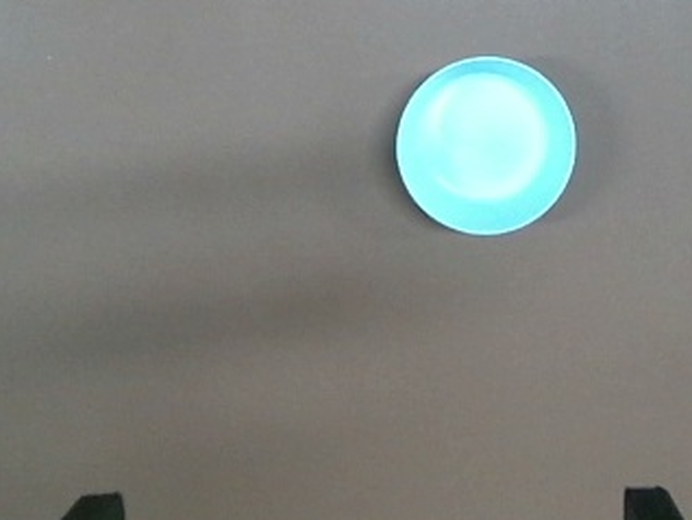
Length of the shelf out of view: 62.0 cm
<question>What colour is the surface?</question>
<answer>Greyish brown</answer>
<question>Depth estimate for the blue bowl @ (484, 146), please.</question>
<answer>around 593 mm</answer>
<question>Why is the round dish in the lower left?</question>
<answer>It's actually in the upper right.</answer>
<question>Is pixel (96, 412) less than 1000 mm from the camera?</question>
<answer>yes</answer>
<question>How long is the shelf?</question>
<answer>62.0 cm</answer>
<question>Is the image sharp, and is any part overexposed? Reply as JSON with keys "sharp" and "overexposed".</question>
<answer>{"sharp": false, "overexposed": true}</answer>
